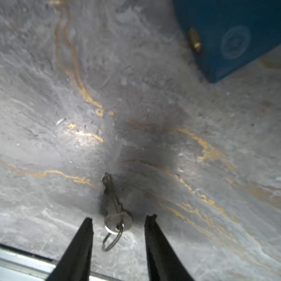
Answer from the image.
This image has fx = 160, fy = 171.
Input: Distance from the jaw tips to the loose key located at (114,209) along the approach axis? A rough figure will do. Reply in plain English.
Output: 11 millimetres in the pointing direction.
